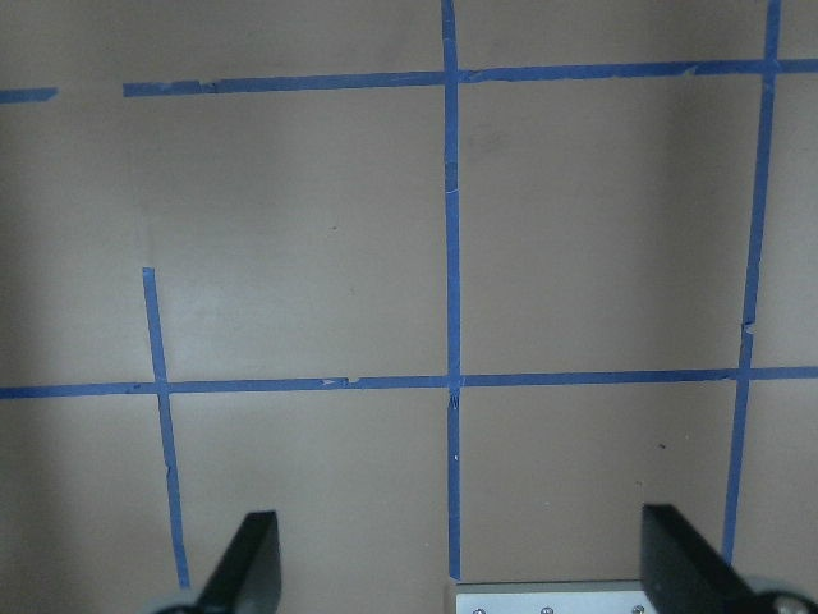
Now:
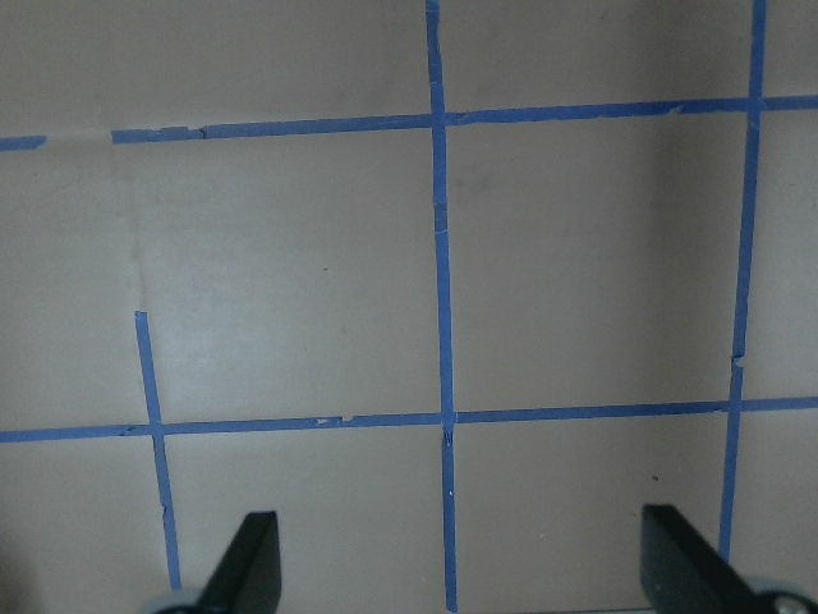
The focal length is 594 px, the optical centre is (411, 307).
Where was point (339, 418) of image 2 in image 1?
[345, 380]
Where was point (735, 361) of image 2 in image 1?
[745, 328]
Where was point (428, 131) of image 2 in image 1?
[441, 88]
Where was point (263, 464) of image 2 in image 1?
[269, 425]
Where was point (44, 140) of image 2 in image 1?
[54, 92]
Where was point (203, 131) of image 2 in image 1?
[214, 85]
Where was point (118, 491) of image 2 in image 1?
[122, 450]
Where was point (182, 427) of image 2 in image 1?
[187, 386]
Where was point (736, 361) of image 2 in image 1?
[746, 328]
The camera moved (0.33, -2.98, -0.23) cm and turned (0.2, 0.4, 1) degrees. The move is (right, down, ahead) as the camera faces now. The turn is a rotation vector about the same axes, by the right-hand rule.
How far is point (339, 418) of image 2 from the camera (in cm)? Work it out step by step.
In image 1: (345, 380)
Lens distortion: small
Corrected for the turn = (345, 380) rotated by (-0.2, -0.4, -1) degrees = (342, 383)
Shift in y = 383 − 418 = -35 px
Pixels from centre = 383 − 307 = 76 px
Depth = (focal length × move down − pixels from centre × move ahead) / shift = (594 × (-2.98) − 76 × (-0.23)) / (-35) = (-1770.12 − (-17.48)) / (-35) = -1752.64 / (-35) = 50.1 cm
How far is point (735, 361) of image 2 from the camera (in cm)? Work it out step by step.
In image 1: (745, 328)
Lens distortion: small
Corrected for the turn = (745, 328) rotated by (-0.2, -0.4, -1) degrees = (740, 324)
Shift in y = 324 − 361 = -37 px
Pixels from centre = 324 − 307 = 17 px
Depth = (focal length × move down − pixels from centre × move ahead) / shift = (594 × (-2.98) − 17 × (-0.23)) / (-37) = (-1770.12 − (-3.91)) / (-37) = -1766.21 / (-37) = 47.7 cm
